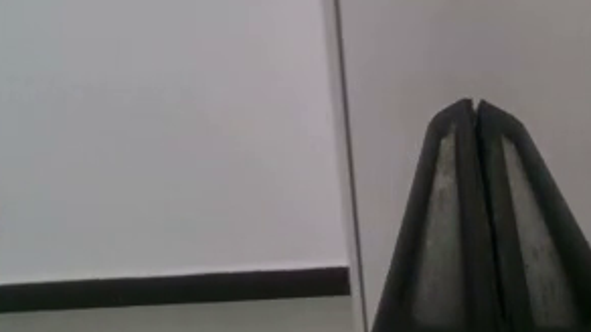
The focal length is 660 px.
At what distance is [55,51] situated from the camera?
893 millimetres

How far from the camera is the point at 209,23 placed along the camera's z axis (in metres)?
0.847

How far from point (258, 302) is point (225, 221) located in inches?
7.74

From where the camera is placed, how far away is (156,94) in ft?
3.046

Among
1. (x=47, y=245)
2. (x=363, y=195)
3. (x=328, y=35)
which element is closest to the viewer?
(x=328, y=35)

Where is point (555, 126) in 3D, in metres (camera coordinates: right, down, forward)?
(0.227, -0.035, 0.549)

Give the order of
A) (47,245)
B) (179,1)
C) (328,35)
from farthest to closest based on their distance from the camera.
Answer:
(47,245), (179,1), (328,35)

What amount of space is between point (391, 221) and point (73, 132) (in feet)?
1.760

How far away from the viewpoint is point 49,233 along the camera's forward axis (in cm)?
113.1

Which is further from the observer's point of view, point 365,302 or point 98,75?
point 98,75

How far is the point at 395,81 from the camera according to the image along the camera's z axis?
52.2 cm

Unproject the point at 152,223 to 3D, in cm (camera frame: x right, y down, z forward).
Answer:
(-21.6, 9.0, 110.2)

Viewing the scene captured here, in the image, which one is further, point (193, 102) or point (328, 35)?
point (193, 102)

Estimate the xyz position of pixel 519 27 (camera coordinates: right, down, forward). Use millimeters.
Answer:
(171, -107, 483)

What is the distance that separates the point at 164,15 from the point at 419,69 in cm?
43.1

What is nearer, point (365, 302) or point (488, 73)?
point (488, 73)

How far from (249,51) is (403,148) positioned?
14.34 inches

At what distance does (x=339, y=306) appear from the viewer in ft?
3.842

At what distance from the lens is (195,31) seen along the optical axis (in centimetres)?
85.7

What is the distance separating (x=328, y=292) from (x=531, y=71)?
29.66 inches

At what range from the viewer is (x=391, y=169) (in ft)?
1.920

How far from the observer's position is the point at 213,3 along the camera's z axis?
829mm

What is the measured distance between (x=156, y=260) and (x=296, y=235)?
0.237 meters
